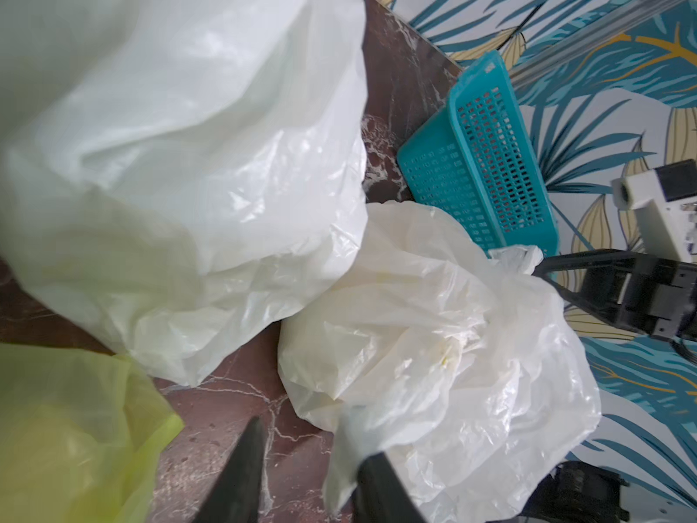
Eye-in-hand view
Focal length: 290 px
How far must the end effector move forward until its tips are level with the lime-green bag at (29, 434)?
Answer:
0.3 inches forward.
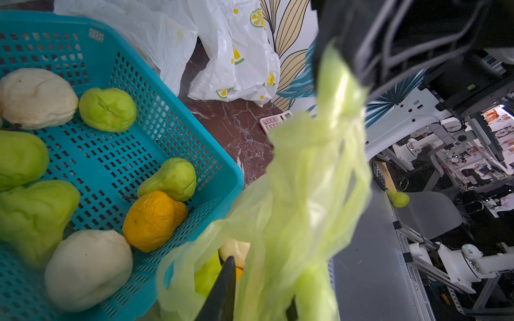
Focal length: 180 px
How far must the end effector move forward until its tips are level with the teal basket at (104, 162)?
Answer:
7.6 inches forward.
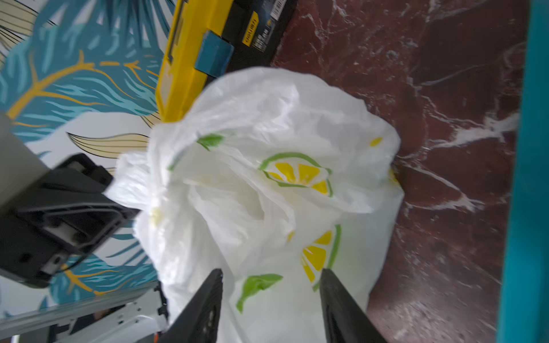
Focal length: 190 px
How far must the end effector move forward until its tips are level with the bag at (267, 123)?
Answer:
1.9 inches forward.
